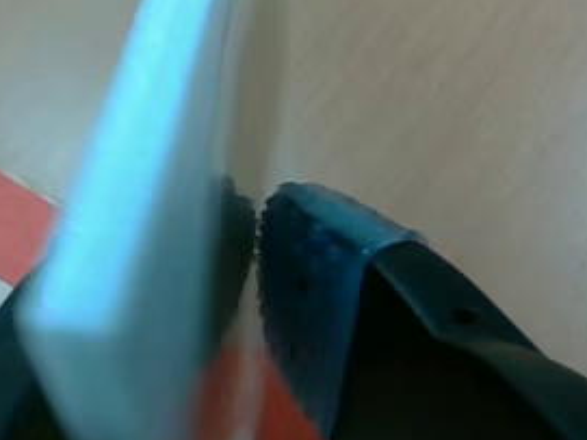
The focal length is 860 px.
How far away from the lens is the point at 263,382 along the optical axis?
0.500ft

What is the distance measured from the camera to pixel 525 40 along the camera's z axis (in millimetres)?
203

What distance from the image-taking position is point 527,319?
0.164 metres

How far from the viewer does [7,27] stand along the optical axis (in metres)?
0.202

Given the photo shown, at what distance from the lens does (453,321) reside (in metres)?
0.086

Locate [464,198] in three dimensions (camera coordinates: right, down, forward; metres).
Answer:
(0.034, -0.005, 0.179)

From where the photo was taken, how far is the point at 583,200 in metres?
0.179

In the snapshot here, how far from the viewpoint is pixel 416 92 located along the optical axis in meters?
0.194

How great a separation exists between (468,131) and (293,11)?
52 mm

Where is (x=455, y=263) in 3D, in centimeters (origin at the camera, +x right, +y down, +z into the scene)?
(3.0, 0.8, 17.0)

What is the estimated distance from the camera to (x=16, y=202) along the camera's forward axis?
0.571ft

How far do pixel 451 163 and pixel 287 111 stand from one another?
3.6 centimetres

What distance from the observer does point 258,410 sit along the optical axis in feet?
0.491

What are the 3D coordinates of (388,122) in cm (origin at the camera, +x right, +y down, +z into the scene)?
(2.0, -2.1, 18.9)
